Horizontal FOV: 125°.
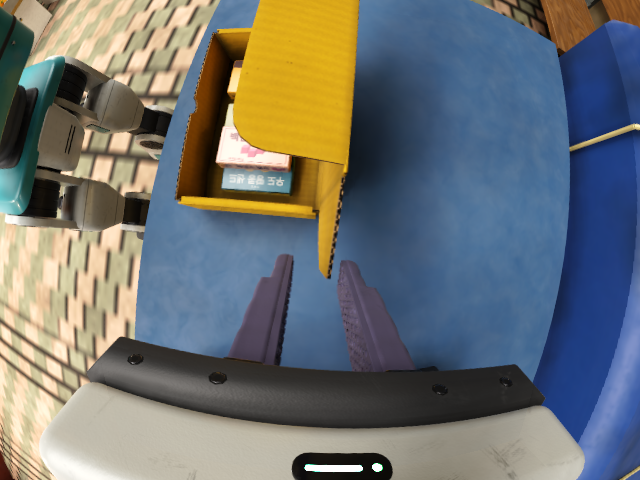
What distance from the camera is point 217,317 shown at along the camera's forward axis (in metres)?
0.400

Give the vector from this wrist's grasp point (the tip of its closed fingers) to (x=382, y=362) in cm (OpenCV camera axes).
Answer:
(2.5, 1.9, -11.2)

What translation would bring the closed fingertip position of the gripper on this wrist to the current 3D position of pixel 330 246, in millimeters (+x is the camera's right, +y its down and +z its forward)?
(10, -19, -16)

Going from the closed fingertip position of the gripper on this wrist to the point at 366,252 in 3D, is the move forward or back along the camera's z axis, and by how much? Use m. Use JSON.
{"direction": "forward", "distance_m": 0.197}

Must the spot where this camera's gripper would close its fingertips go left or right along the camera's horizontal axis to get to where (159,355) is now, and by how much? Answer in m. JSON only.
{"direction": "left", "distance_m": 0.041}

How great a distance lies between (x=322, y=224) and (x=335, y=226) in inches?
3.27

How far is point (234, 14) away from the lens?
400 mm

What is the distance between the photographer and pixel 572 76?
0.413 m

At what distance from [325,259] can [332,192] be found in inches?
1.93

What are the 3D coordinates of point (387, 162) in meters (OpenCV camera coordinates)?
(0.097, -0.111, 0.404)

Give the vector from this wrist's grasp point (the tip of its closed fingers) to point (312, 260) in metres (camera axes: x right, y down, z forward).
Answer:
(-0.007, 0.005, 0.195)

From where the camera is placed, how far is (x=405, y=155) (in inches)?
15.93

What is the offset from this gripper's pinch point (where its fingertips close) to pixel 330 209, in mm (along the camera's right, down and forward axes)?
(11, -46, 6)

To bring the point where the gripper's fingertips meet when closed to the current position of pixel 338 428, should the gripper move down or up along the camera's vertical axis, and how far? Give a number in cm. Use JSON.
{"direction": "down", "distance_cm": 1.8}

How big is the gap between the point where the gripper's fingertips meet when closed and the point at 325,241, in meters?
0.030

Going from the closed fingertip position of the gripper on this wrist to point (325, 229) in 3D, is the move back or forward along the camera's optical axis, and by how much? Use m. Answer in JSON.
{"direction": "forward", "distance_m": 0.028}

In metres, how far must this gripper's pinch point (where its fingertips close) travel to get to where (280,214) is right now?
0.175

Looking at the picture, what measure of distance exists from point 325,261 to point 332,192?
0.050 meters

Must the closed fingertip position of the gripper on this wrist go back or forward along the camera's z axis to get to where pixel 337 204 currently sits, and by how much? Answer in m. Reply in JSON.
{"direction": "back", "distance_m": 0.028}

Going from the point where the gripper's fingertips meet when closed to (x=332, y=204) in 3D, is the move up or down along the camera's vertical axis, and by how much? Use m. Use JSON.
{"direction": "up", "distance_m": 0.048}
